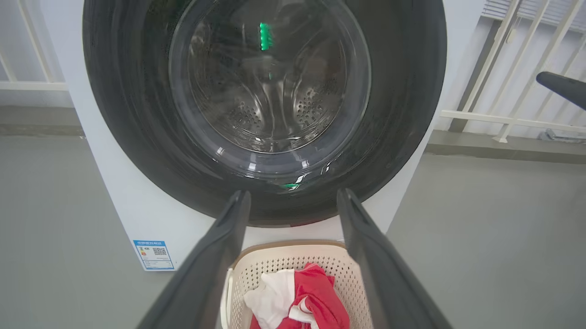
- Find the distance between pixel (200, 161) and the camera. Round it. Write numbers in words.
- Thirty-eight centimetres
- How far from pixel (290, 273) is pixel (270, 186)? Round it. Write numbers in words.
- Twenty-three centimetres
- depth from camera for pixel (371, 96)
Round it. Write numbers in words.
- Thirty-four centimetres
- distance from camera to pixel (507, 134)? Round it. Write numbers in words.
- One hundred thirty-two centimetres
